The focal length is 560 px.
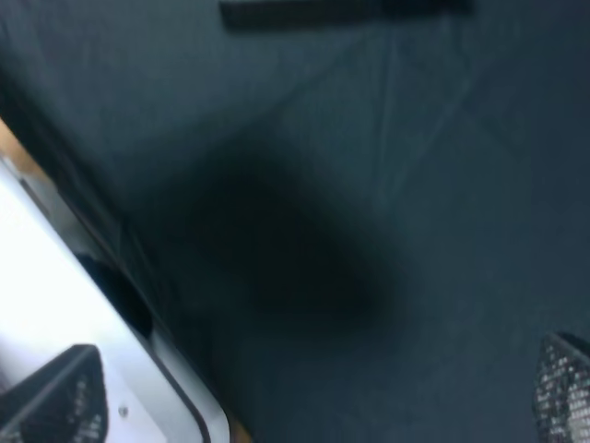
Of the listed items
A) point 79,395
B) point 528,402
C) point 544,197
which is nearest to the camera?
point 79,395

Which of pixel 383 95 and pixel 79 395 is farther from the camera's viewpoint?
pixel 383 95

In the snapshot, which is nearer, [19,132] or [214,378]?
[214,378]

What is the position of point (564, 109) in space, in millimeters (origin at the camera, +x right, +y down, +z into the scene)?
(186, -79, 393)

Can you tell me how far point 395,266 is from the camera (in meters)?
0.36

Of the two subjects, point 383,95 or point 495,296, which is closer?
point 495,296

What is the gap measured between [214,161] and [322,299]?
0.387 feet

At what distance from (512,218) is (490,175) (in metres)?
0.03

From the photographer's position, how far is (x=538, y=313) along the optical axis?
0.35 m

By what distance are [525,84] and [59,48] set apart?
32.9 centimetres

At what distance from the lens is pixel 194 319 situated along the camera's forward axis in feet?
1.16

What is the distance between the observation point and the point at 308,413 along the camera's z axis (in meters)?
0.34

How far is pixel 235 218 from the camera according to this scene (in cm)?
36.8

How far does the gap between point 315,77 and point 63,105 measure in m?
0.18

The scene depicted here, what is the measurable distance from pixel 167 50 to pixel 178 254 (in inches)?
5.87

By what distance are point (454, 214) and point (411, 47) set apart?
127mm

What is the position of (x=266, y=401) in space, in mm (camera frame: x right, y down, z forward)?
(-18, 108, 340)

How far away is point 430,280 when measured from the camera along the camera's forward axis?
0.36 meters

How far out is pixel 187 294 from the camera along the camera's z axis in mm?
357

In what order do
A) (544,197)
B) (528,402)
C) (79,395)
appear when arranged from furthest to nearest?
(544,197)
(528,402)
(79,395)

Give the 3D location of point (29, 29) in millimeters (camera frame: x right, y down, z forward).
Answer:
(-190, -139, 405)

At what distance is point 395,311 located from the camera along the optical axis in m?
0.35

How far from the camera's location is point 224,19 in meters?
0.41
